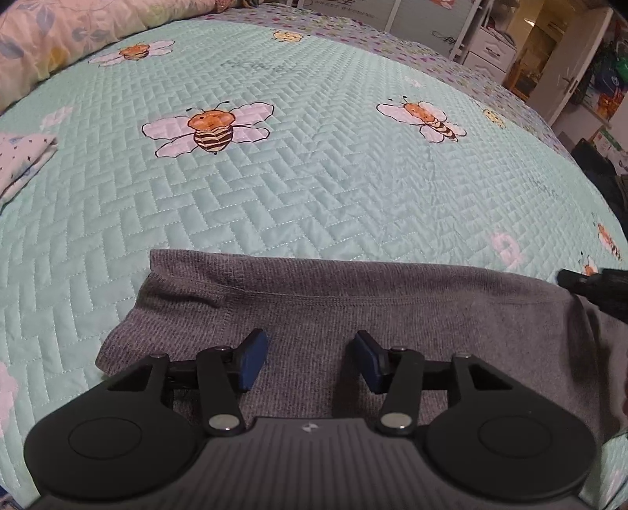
Judging by eye, the mint bee-print quilt at (314,176) is 24.8 centimeters from the camera.
The grey knit garment at (353,314) sits 16.0 centimeters from the camera.
The real-world distance between the grey knit garment at (353,314) and the mint bee-print quilt at (314,176) is approximately 13.9 centimeters.
The camera sees point (142,192) at a depth of 19.9 centimeters.
